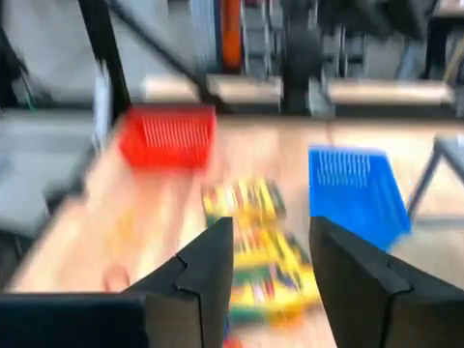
Pulling the blue basket at pixel 356,197 to centre it in the picture: is the leading edge its right or left side?
Left

Of left or right, which half of the picture contains the blue basket at pixel 356,197?
Right

